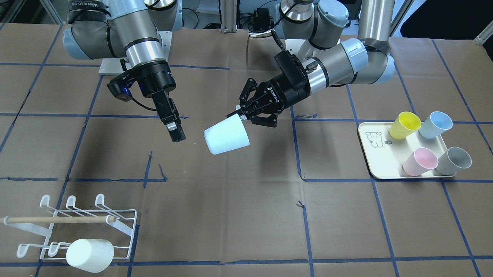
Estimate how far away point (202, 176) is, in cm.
85.7
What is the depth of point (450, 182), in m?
0.890
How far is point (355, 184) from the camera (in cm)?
86.8
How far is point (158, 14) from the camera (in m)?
0.912
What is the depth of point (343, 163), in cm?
90.5
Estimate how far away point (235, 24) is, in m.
1.164
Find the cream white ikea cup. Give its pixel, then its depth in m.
(91, 255), 0.589 m
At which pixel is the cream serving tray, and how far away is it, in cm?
(386, 155), 92.3 cm
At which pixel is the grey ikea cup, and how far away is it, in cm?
(455, 159), 88.0 cm
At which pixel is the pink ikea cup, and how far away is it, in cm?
(423, 160), 87.7 cm
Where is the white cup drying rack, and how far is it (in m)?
(67, 224), 0.765 m
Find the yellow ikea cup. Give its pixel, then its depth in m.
(406, 123), 0.944 m
